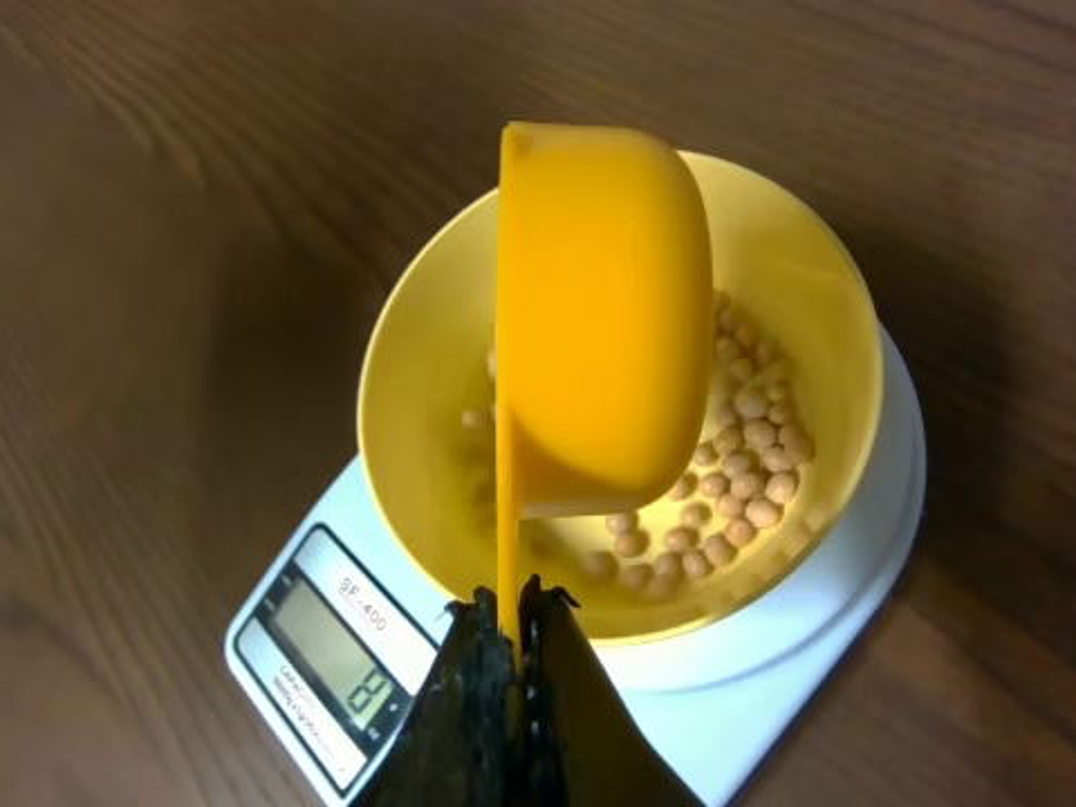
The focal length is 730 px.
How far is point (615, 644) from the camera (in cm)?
14.5
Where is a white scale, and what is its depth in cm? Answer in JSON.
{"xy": [341, 624], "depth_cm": 23.6}
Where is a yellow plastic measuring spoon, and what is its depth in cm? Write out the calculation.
Pixel: (604, 247)
Endpoints: (498, 385), (705, 385)
Span in the image = 705 - 498 = 207 px
True span ≈ 2.9 cm
Distance = focal length * true span / span in the image = 730 * 2.9 / 207 = 10.2 cm
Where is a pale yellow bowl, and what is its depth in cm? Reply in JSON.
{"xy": [783, 267], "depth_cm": 16.7}
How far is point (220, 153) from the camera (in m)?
0.38
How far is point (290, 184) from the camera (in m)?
0.35
